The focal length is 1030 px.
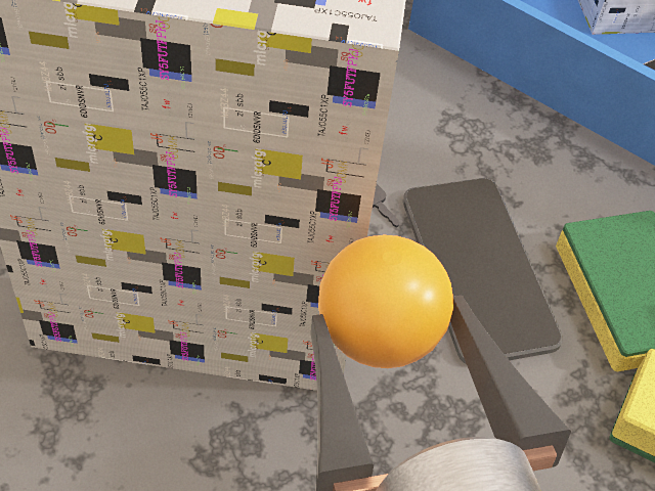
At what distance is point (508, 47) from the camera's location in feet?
2.711

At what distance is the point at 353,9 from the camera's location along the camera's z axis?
0.440 m

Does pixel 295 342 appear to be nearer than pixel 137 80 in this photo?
No

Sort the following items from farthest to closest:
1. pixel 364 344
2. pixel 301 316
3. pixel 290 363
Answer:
1. pixel 290 363
2. pixel 301 316
3. pixel 364 344

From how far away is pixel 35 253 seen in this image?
1.910 ft

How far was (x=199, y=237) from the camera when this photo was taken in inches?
21.66

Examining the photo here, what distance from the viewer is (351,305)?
48.3 cm

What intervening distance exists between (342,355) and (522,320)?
146 millimetres

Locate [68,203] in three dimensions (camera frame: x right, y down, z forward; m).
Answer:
(-0.137, -0.022, 0.541)

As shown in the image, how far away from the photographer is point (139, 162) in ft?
1.663

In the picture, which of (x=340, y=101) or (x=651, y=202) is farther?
(x=651, y=202)

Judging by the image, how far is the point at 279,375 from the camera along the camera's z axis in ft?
2.154

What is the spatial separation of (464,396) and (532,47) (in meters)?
0.300

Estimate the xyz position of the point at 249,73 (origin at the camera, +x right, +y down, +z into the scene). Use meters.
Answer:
(-0.034, -0.076, 0.449)

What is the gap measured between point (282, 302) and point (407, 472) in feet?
0.626

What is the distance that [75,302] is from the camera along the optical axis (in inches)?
24.34

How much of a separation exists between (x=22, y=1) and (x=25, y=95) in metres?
0.058
